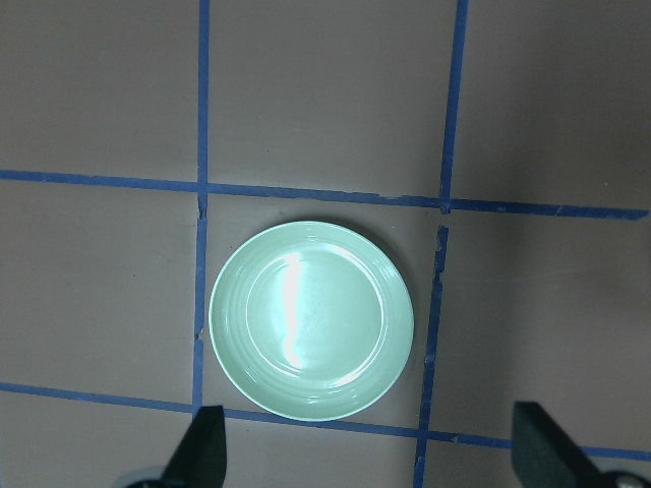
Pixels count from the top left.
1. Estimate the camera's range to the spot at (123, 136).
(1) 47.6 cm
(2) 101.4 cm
1
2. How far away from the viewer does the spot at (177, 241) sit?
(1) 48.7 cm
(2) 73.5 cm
1
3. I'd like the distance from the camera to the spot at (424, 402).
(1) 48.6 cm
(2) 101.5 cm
1
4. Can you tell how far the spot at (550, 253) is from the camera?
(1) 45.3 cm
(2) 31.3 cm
1
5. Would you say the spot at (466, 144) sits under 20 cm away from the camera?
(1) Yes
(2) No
2
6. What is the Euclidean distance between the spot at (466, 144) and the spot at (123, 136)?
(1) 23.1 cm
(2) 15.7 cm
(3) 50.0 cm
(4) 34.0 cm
4
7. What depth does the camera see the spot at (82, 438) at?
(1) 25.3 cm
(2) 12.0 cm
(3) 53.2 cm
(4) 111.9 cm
3
